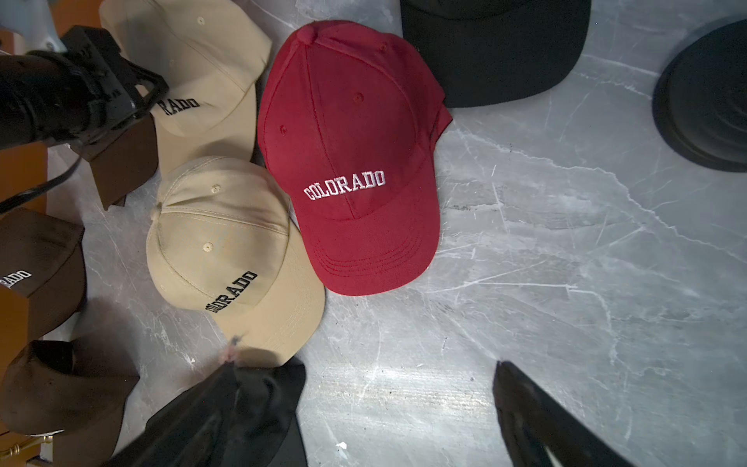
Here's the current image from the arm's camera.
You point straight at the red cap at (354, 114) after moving 1.1 cm left and 7.0 cm up.
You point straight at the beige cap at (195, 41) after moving 20.5 cm left and 13.5 cm up.
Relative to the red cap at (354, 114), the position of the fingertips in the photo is lower.
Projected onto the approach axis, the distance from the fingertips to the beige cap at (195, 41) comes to 30.8 cm.
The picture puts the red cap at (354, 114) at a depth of 21.2 cm.
